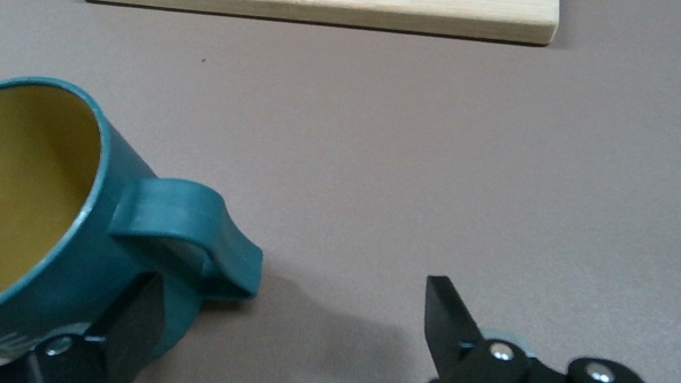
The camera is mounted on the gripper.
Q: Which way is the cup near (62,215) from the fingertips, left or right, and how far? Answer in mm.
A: It's 92 mm to the left.
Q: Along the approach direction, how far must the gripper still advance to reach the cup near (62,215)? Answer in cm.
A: I'd say 1.2 cm.
